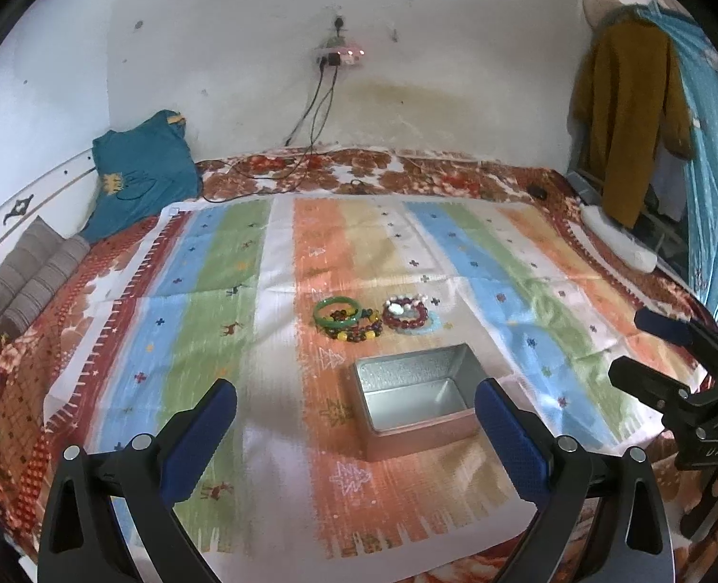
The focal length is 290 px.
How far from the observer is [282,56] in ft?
2.558

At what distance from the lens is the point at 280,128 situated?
0.965 m

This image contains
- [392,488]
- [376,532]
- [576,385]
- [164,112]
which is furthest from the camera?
[164,112]

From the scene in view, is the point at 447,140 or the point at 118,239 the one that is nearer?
the point at 118,239

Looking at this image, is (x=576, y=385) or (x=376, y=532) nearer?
(x=376, y=532)

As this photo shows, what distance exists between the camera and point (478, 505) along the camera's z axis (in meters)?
0.210

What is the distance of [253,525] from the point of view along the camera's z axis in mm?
192

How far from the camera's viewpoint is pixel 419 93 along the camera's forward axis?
0.929m

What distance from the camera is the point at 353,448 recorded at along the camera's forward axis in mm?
281

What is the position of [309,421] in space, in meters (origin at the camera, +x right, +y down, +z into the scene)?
(-0.055, 0.144, 0.301)

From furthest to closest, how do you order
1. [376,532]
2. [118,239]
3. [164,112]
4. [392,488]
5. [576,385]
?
1. [164,112]
2. [118,239]
3. [576,385]
4. [392,488]
5. [376,532]

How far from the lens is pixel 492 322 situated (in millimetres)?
457

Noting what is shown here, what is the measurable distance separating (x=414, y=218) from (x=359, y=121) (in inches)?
21.18

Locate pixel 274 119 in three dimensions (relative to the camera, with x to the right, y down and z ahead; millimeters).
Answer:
(-315, -651, 938)

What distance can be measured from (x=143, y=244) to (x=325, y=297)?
1.669ft

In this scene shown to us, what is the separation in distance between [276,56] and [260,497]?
3.957 ft

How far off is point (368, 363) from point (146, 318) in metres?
0.378

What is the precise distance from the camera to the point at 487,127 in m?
1.027

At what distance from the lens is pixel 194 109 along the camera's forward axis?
843mm

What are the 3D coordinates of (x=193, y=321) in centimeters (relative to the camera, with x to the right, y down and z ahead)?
(-25.9, 4.5, 40.6)

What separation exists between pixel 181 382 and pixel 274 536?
22.8 cm

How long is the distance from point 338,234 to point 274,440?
46.7 centimetres
